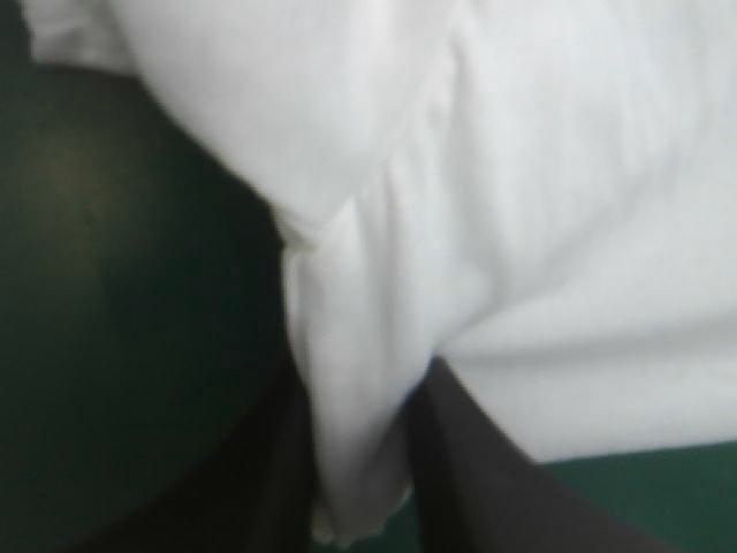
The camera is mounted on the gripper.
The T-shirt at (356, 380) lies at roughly 106 millimeters from the camera.
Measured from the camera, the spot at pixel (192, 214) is 100 millimeters away.
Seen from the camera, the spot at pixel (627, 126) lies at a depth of 110 millimeters.
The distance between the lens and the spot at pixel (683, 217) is 115 millimeters.
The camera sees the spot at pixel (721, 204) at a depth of 115 millimeters.
